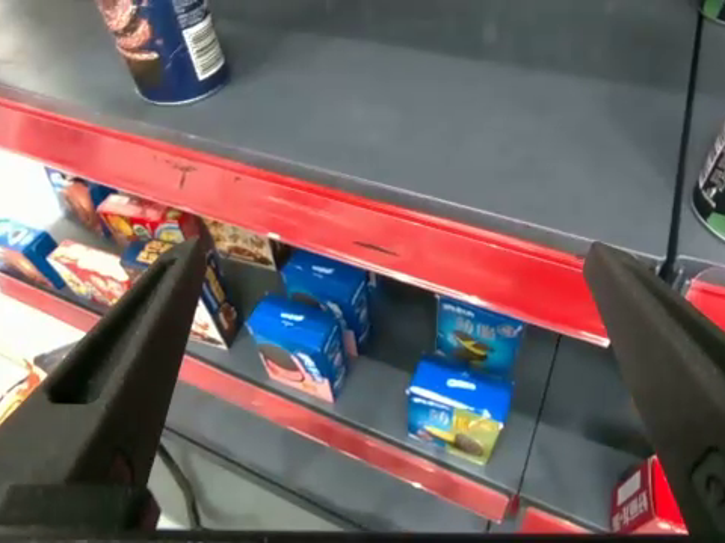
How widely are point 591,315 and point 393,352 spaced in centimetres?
40.8

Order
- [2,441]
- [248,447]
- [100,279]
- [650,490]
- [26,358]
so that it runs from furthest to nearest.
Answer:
[26,358] → [248,447] → [100,279] → [650,490] → [2,441]

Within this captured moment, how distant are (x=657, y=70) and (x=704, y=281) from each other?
0.16 m

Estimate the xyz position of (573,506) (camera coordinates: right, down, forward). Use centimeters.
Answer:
(22.2, 24.8, 52.2)

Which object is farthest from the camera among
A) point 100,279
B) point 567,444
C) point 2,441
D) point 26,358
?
point 26,358

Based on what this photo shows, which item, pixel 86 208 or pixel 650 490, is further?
pixel 86 208

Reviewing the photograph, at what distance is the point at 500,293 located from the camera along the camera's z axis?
0.841ft

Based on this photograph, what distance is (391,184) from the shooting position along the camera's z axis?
0.27 meters

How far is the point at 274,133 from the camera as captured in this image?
302 millimetres

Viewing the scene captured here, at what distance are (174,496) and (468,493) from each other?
670 mm

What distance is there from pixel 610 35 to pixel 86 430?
1.275 ft

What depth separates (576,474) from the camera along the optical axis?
540 mm

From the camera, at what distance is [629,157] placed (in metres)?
0.27

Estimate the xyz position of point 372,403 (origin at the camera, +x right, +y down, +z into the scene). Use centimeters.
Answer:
(1.2, 15.8, 59.7)

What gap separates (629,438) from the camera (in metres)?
0.56

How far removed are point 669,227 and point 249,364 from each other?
519 millimetres

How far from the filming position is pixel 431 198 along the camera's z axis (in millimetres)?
260

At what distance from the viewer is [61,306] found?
2.610ft

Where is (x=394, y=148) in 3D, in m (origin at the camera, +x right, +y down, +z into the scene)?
(0.019, -0.071, 0.286)

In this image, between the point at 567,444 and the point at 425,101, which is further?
the point at 567,444

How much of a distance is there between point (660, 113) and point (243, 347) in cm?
53.4

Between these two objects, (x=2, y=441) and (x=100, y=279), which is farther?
(x=100, y=279)

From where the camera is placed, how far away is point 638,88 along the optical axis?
11.93 inches
